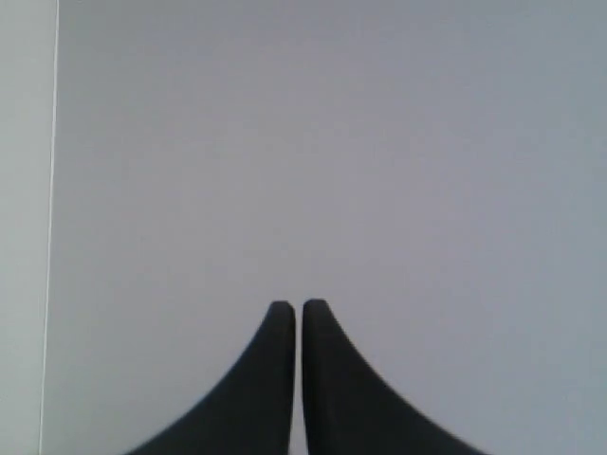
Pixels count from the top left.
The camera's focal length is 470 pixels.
Question: In this picture, how far from the camera is the pale vertical strip at pixel (27, 228) (inches)? Reply in plain English.
Answer: The camera is separated from the pale vertical strip at pixel (27, 228) by 33.4 inches.

Question: Need depth of pixel (602, 73) from the camera. Report lengths in inches. Reply in plain English.
Answer: The distance from the camera to pixel (602, 73) is 24.6 inches.

Question: camera distance: pixel (130, 213) less than pixel (423, 223)? True or false?
Answer: false

Question: Would pixel (588, 244) be farther from the viewpoint than pixel (218, 124)? True or false?
Answer: false

Question: depth from camera for pixel (441, 80)
Report lengths in inches. Reply in plain English.
Answer: The depth of pixel (441, 80) is 26.8 inches.

